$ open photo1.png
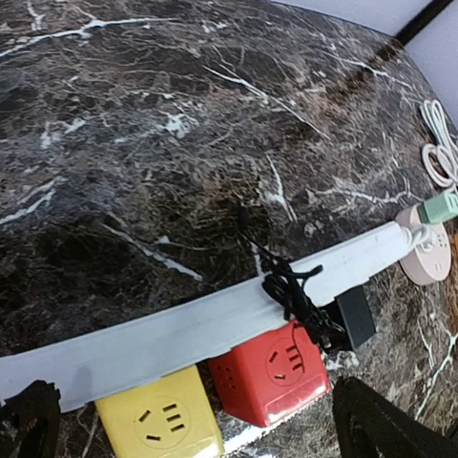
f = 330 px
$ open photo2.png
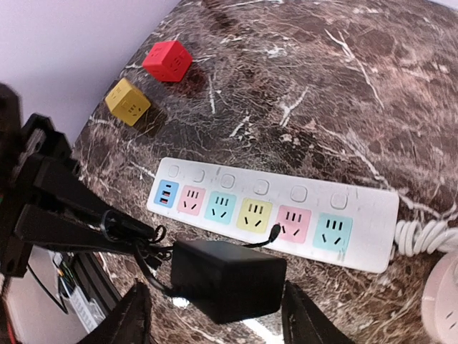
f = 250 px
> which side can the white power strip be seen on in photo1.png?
left
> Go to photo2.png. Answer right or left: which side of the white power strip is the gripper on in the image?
left
